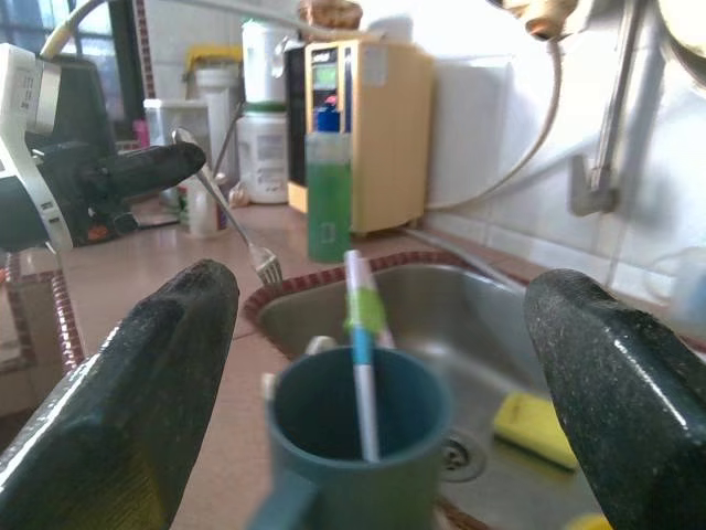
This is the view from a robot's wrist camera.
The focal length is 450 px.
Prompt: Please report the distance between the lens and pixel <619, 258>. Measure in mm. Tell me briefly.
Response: Looking through the camera, pixel <619, 258> is about 542 mm away.

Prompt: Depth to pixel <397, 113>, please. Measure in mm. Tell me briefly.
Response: The picture puts pixel <397, 113> at a depth of 662 mm.

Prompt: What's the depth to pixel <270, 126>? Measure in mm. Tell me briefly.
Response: Measured from the camera, pixel <270, 126> is 869 mm away.

